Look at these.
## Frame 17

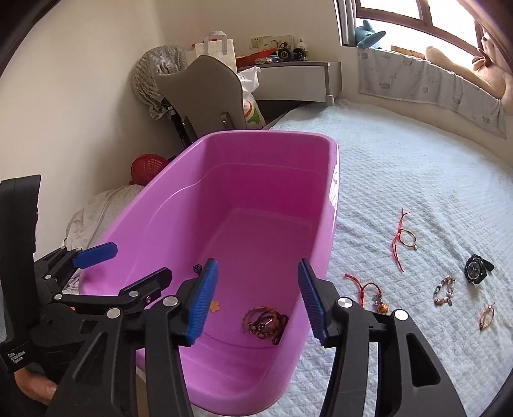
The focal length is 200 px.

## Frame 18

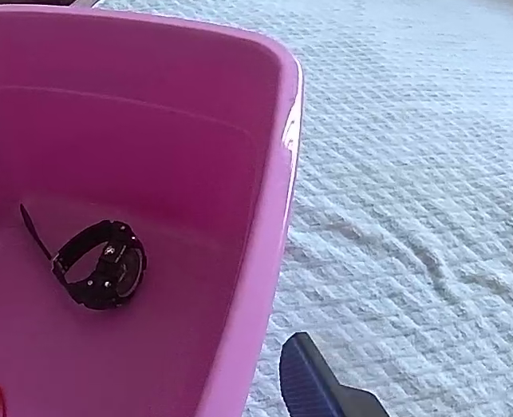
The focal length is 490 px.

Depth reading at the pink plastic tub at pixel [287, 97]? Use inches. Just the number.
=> 10.2
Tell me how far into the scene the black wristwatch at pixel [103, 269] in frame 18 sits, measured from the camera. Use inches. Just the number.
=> 13.2
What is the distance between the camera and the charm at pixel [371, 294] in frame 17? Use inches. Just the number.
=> 11.0
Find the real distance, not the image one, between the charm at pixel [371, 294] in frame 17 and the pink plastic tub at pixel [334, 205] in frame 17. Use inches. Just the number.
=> 8.4
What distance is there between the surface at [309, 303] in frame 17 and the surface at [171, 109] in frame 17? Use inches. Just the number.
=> 46.4
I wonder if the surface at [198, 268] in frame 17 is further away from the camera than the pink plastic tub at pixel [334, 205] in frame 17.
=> Yes
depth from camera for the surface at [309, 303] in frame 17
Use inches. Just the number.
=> 3.6
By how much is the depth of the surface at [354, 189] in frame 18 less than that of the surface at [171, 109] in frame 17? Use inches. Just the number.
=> 17.2
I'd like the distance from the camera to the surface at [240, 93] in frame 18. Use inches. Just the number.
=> 12.5
